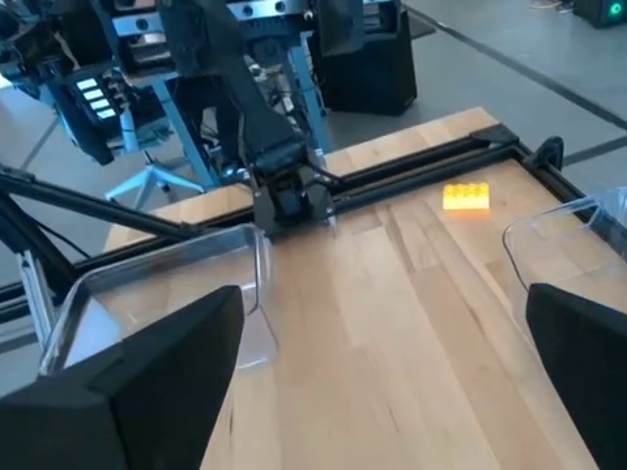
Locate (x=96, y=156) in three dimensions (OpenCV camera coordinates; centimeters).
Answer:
(-94.5, -34.7, 192.2)

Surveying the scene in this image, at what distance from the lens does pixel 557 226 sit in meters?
0.53

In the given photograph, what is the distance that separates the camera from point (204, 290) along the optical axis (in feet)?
1.99

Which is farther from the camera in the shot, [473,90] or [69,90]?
[473,90]

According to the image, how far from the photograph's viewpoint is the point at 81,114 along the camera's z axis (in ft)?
5.97

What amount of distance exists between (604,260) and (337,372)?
33.9cm

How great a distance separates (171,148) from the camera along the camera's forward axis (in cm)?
277.0

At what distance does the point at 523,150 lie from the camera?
2.086 ft

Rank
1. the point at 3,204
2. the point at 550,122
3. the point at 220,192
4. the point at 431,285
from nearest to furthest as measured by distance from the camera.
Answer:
the point at 431,285
the point at 3,204
the point at 220,192
the point at 550,122

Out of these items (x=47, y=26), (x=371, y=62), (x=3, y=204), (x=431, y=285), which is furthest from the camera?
(x=371, y=62)

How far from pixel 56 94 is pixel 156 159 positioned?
0.93m

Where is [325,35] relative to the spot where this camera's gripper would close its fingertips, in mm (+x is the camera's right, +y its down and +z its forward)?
(-12, -151, 173)

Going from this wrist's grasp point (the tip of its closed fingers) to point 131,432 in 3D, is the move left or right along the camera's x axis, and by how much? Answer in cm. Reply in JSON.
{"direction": "left", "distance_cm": 4.6}

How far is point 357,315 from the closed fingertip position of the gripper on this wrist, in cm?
41.1

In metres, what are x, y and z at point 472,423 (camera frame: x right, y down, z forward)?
(0.148, 0.176, 0.379)

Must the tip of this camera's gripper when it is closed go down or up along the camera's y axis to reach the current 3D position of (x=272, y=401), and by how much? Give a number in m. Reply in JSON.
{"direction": "down", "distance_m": 0.160}

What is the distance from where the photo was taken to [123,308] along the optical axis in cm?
62.0

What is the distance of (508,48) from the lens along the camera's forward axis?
2963 millimetres

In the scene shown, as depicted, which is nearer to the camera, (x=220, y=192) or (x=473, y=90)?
(x=220, y=192)

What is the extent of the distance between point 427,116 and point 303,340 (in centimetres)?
228.5

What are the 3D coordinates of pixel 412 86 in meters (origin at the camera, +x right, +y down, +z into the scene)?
(0.629, -0.942, 2.615)

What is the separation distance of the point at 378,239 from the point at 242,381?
10.30 inches

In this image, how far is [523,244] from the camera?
0.52 m

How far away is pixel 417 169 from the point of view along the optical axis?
0.68 meters

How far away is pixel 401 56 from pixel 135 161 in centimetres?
178.4

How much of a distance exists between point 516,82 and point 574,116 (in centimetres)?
55.2
